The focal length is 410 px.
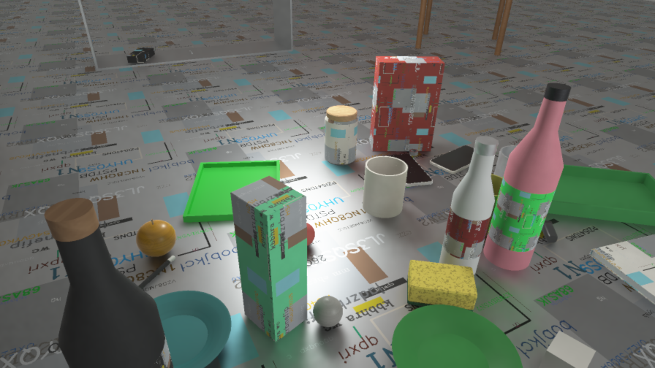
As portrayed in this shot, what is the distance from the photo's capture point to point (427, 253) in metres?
0.72

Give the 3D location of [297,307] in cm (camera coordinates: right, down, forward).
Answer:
(-4.1, 16.8, 56.2)

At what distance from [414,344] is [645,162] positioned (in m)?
0.88

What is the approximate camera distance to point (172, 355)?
53.0 cm

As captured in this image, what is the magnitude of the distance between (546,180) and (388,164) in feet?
1.01

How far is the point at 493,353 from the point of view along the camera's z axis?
21.15 inches

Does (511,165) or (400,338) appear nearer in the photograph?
(400,338)

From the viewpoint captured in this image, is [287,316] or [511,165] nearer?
[287,316]

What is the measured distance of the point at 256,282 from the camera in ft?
1.73

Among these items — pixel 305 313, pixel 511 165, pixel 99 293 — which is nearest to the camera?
pixel 99 293

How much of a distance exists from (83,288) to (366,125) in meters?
0.98

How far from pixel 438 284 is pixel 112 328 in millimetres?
436

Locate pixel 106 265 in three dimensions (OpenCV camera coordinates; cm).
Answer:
(-16.8, 6.2, 31.4)

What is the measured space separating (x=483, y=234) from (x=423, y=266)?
0.338 ft

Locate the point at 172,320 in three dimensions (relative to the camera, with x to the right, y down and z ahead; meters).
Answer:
(-0.218, 0.191, 0.580)

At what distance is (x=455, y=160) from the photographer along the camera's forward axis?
101.1cm

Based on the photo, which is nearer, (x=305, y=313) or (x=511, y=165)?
(x=305, y=313)

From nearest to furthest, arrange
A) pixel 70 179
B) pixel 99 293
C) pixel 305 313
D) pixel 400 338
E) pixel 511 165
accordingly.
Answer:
pixel 99 293
pixel 400 338
pixel 305 313
pixel 511 165
pixel 70 179

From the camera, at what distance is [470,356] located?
53.8cm

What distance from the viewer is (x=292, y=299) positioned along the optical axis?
546 mm

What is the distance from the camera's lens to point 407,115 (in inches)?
39.97

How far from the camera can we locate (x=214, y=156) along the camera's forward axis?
3.347 feet

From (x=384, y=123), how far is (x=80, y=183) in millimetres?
705
